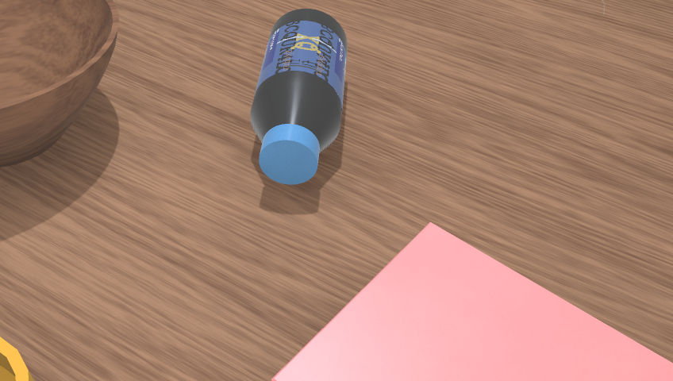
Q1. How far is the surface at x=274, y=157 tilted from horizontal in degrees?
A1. 90

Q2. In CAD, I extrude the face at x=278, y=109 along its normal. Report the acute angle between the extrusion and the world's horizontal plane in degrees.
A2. 54

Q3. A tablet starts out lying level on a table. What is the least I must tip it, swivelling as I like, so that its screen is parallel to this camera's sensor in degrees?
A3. 46

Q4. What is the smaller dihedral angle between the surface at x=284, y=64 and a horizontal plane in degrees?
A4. 19

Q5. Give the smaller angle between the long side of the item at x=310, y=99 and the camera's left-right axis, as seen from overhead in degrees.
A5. 87

